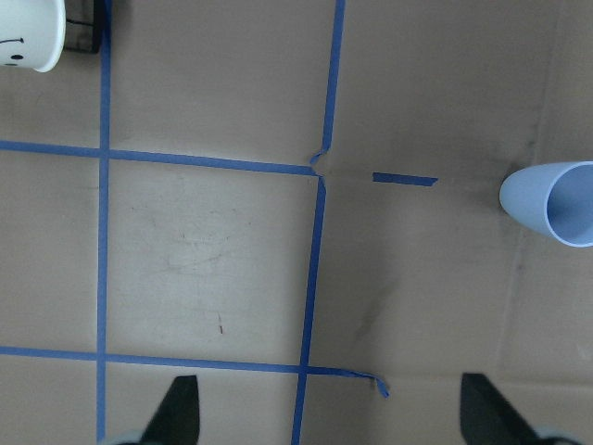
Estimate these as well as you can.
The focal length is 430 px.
So is the surface at (113,331) further from the camera than 36 centimeters, would you say?
A. Yes
B. No
=> A
I want to know how far the surface at (453,117) is from the camera.
A. 21.8 centimeters
B. 47.4 centimeters
=> B
Depth reading at the surface at (332,387)?
A. 52.5 centimeters
B. 87.1 centimeters
=> A
How far is the surface at (479,415) from me, looking through this camera?
A. 6.2 centimeters
B. 27.3 centimeters
C. 13.0 centimeters
=> C
What's the distance to the surface at (531,350) from the camera position?
A. 78.4 centimeters
B. 52.7 centimeters
=> B
How far off is the surface at (113,331) from the surface at (476,34)?
A. 21.7 centimeters
B. 33.7 centimeters
C. 52.6 centimeters
=> C
